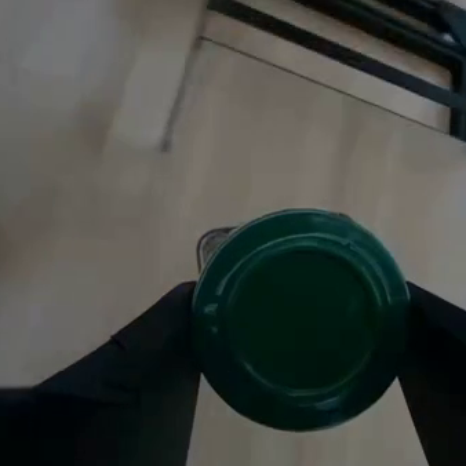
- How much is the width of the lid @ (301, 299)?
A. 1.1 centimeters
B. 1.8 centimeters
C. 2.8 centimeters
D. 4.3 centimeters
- D. 4.3 centimeters
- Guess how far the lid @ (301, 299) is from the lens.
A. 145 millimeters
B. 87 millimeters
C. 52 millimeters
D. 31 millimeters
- B. 87 millimeters
